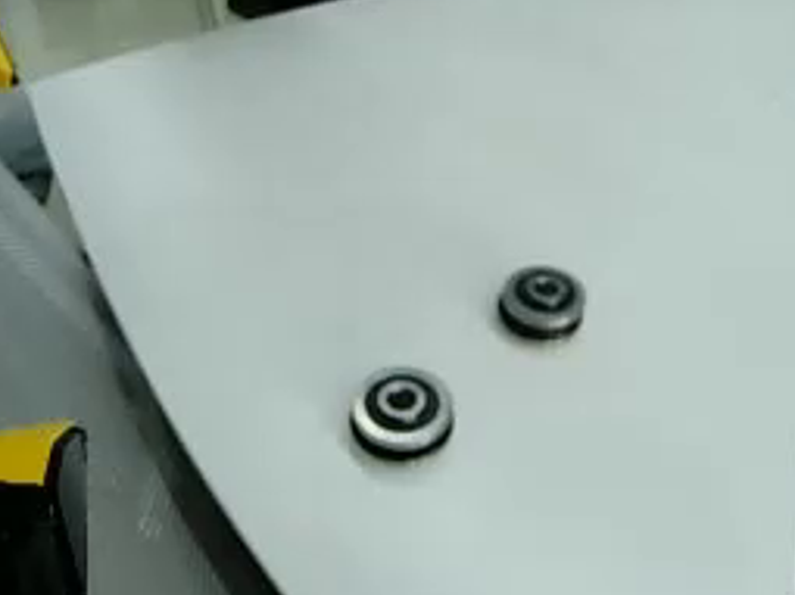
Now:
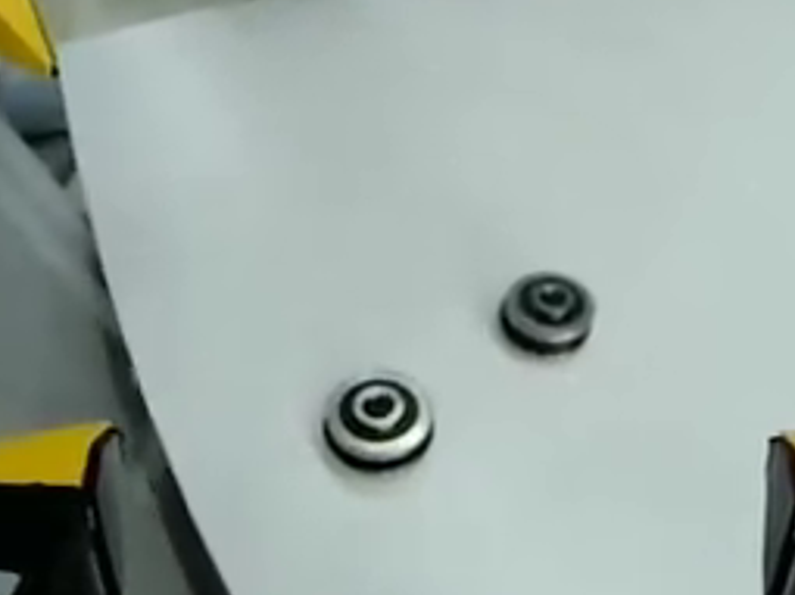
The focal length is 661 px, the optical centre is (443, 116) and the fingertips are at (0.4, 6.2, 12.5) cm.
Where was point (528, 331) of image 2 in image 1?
[526, 320]
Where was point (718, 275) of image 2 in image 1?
[694, 259]
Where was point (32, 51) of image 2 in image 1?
out of view
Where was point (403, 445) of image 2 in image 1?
[428, 435]
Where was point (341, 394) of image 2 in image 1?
[364, 390]
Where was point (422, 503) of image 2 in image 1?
[449, 490]
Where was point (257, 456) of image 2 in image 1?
[287, 454]
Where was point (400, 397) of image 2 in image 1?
[421, 389]
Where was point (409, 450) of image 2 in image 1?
[434, 439]
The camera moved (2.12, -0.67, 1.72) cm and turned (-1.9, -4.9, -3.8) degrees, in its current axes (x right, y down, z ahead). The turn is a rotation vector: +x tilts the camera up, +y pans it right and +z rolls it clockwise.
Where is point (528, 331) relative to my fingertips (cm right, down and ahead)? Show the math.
In image 1: (526, 320)
Lens distortion: small
With the camera's turn undone = (526, 320) rotated by (1.9, 4.9, 3.8) degrees = (570, 306)
Shift in x = 570 - 528 = 42 px
Pixels from centre = 570 - 443 = 127 px
Depth = (focal length * move right - pixels from centre * move ahead) / shift = (661 * 2.12 - 127 * 1.72) / 42 = (1401.32 - 218.44) / 42 = 1182.88 / 42 = 28.2 cm
Right of the camera ~ 3.8 cm
Down from the camera ~ 9.6 cm
Offset = (right, down, depth) - fingertips = (3.8, 9.6, 28.2) - (0.4, 6.2, 12.5) = (3.4, 3.4, 15.7) cm
Is that point where the fingertips would close? no
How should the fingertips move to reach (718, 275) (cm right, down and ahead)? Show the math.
In image 1: (694, 259)
Lens distortion: too large to triangulate
Estimated depth ~ 33.5 cm
Right of the camera ~ 15.2 cm
Down from the camera ~ 8.8 cm
Offset = (right, down, depth) - fingertips = (15.2, 8.8, 33.5) - (0.4, 6.2, 12.5) = (14.8, 2.6, 21.0) cm
Is that point where the fingertips would close? no
